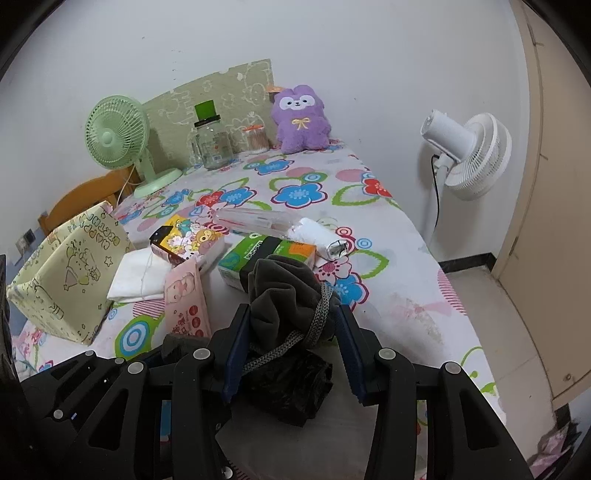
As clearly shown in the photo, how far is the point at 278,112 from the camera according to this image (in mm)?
507

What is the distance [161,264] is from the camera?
8.47 inches

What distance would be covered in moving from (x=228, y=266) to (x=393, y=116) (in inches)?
27.19

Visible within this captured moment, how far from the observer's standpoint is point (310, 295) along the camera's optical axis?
0.119 metres

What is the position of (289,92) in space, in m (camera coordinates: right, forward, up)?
(-0.011, 0.512, 0.443)

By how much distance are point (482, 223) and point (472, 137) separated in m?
0.611

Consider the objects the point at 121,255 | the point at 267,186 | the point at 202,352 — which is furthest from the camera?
the point at 267,186

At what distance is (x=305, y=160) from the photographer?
45.5 cm

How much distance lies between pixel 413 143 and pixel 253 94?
0.532 meters

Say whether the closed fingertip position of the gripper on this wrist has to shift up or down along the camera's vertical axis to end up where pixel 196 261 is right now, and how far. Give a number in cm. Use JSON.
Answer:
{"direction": "up", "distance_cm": 2.9}

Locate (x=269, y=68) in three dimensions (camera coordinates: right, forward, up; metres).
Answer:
(-0.069, 0.491, 0.531)

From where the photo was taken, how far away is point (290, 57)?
1.542 feet

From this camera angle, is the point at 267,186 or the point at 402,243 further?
the point at 267,186

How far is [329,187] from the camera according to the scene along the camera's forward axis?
0.327 m

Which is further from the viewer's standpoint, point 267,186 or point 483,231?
point 483,231

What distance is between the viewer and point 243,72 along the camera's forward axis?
0.497 meters

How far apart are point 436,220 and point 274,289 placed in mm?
715

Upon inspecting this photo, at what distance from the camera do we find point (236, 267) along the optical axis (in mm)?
183

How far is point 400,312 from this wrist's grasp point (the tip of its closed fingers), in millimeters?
79

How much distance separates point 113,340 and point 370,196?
35.1 centimetres

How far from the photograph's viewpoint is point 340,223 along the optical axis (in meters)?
0.247

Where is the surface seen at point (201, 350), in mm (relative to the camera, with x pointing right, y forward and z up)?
(-36, 78, -38)

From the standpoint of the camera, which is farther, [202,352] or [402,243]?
[402,243]

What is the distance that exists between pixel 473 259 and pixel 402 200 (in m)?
0.660

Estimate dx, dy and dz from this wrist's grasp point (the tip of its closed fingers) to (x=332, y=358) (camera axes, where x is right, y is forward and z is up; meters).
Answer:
(0.024, 0.003, -0.030)

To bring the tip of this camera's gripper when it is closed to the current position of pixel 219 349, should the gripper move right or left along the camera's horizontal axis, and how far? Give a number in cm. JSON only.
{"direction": "left", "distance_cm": 3.1}

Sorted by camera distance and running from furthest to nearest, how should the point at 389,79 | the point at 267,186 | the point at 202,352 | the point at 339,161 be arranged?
the point at 389,79, the point at 339,161, the point at 267,186, the point at 202,352
